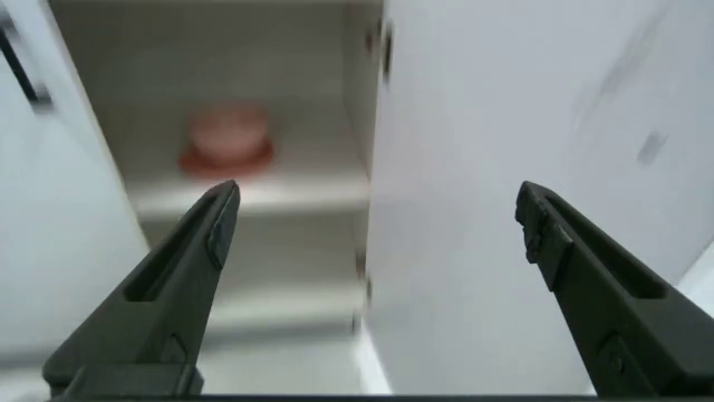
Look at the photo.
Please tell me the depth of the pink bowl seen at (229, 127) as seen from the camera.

60.4 cm or so.

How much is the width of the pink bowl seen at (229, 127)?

About 12.4 cm.

